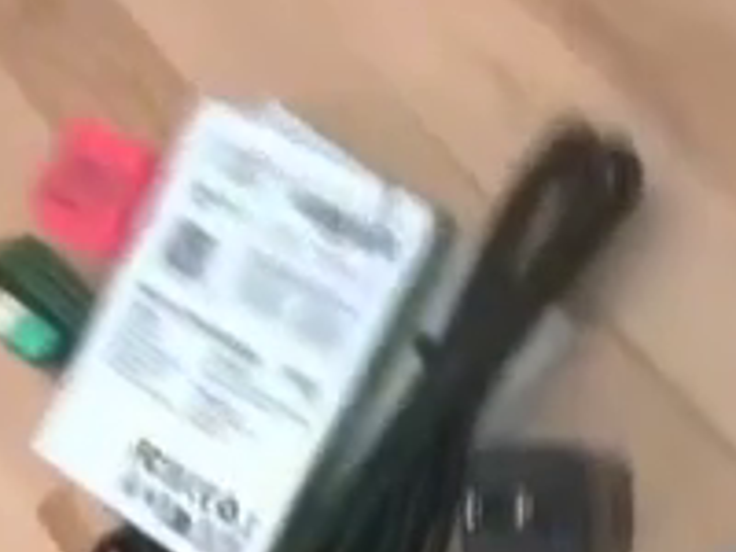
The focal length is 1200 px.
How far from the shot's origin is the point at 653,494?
0.984 ft

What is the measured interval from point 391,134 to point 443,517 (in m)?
0.118

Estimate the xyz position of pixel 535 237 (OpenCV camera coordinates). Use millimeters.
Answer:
(43, -9, 305)

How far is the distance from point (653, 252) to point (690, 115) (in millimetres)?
37

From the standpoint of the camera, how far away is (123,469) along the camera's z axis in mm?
339

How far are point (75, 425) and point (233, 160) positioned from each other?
88 millimetres

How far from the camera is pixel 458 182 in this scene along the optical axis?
34.3cm

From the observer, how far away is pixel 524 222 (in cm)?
30.7

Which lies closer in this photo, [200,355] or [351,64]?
[200,355]

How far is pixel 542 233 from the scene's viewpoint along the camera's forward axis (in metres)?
0.305

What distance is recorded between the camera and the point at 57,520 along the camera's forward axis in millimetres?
389

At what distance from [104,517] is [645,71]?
21.2cm

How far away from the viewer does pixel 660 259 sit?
312 mm

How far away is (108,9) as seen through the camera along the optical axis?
1.369ft

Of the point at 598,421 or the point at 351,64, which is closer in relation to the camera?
the point at 598,421

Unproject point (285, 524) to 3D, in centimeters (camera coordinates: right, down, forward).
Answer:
(-2.1, 6.5, 31.3)
